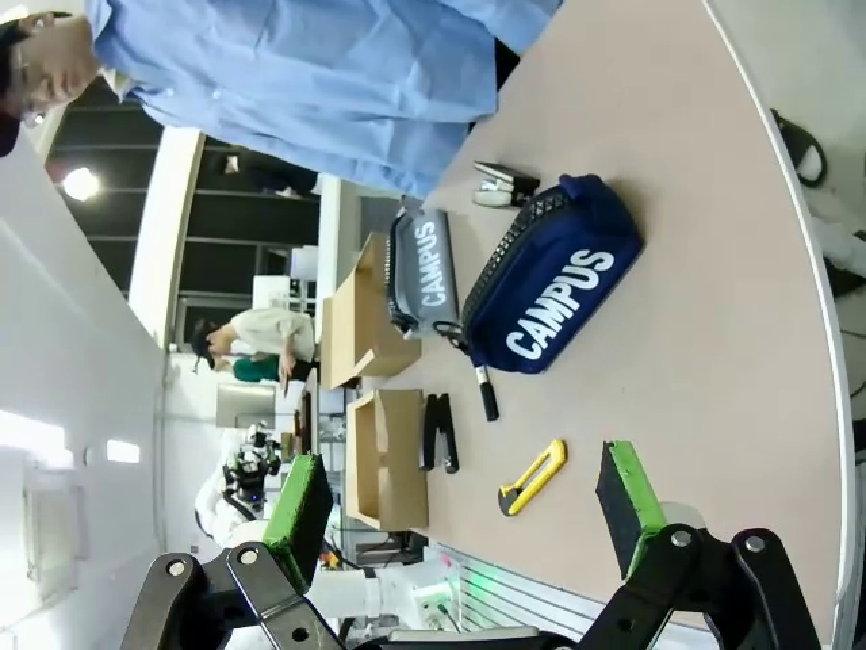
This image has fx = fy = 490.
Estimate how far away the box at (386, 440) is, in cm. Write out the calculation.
Physical size ≈ 23.7 cm
Edges: (386, 390), (386, 530)
Apparent size = 530 − 390 = 140 px
Distance = focal length × physical size / apparent size = 490 × 23.7 / 140 = 83.0 cm
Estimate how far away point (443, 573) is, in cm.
103.5
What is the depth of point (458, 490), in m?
0.69
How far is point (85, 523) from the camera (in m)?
2.67
